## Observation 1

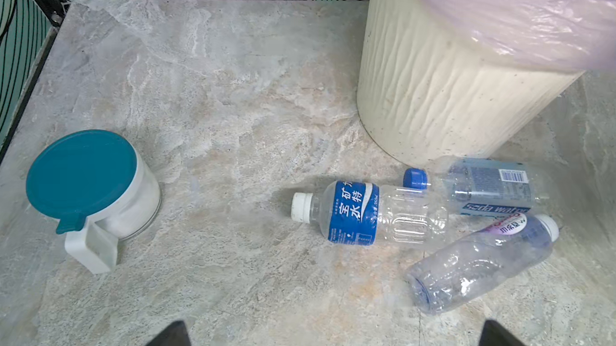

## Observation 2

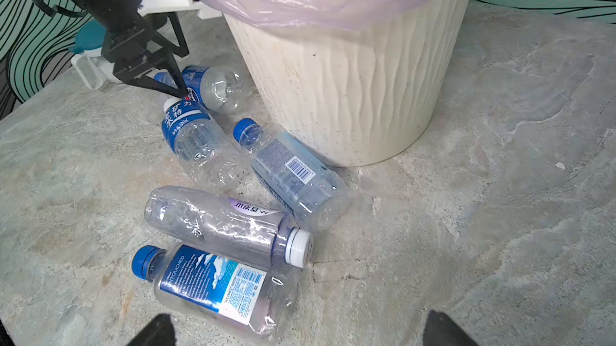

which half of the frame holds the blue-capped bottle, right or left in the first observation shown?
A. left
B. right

B.

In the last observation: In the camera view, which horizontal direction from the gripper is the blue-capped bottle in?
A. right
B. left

B.

